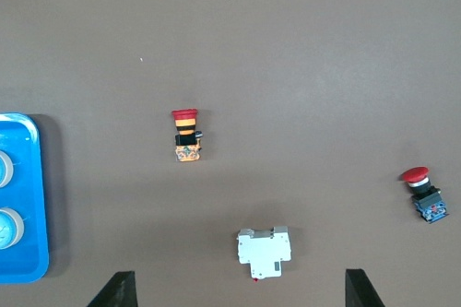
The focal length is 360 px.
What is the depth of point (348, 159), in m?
0.548
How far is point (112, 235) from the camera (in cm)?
57.1
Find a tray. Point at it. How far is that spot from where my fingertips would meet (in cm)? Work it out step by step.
Where the fingertips would meet: at (240, 276), depth ≈ 16.4 cm
Tray: at (10, 133), depth ≈ 56.3 cm
Forward = object depth - fingertip depth = 56.3 - 16.4 = 39.9 cm
Right of the fingertips ≈ -39.2 cm
Down from the fingertips ≈ -8.0 cm
Total distance = √(forward² + right² + down²) = √(39.9² + (-39.2)² + (-8.0)²) = 56.5 cm
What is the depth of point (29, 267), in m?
0.565
